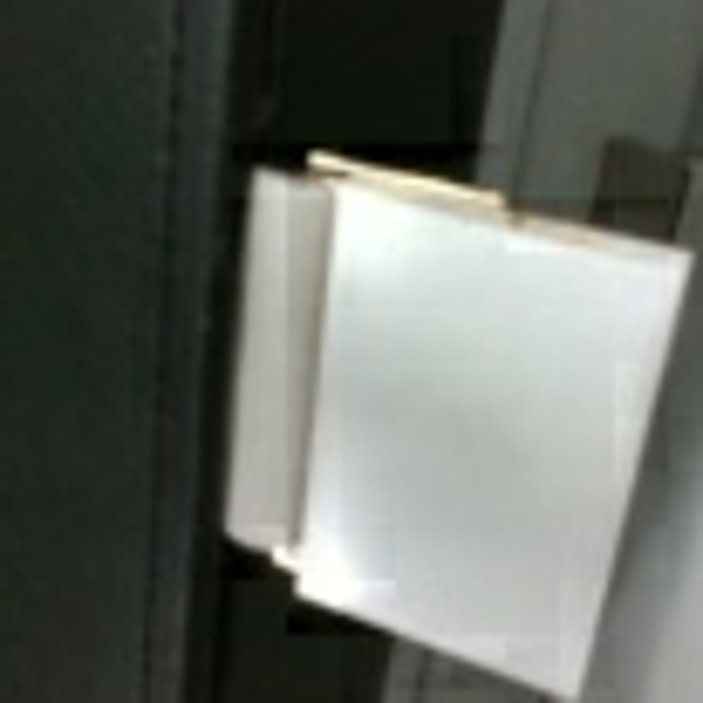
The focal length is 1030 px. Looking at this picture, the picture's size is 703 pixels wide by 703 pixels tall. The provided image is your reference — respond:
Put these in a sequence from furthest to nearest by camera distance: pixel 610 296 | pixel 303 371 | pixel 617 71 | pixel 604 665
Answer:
1. pixel 604 665
2. pixel 617 71
3. pixel 303 371
4. pixel 610 296

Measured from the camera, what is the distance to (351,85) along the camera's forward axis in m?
0.106

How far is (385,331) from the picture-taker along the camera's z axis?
9.2 cm

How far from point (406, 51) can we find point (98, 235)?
0.123ft

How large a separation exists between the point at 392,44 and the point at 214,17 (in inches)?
0.90

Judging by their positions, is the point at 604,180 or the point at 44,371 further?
the point at 604,180

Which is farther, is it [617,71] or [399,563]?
[617,71]

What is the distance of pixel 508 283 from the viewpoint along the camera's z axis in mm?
85

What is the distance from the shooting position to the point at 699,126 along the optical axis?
18.3 cm

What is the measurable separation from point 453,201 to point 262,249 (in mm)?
21

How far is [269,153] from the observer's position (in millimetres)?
99

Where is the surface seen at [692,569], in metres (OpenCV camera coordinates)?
(0.069, 0.044, 0.206)

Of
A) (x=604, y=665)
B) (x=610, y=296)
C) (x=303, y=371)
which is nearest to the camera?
(x=610, y=296)

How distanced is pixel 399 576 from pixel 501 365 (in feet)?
0.083

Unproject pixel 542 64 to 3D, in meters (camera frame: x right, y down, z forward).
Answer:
(0.024, -0.036, 0.129)

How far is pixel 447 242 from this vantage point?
0.086 metres

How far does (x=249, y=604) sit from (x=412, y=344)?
4.8cm

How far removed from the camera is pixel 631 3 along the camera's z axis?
0.144 m

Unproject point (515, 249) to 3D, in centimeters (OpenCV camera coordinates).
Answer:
(1.3, -0.8, 8.4)

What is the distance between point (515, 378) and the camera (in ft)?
0.286

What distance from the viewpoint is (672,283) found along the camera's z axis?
78 millimetres

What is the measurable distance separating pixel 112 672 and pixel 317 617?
0.086ft
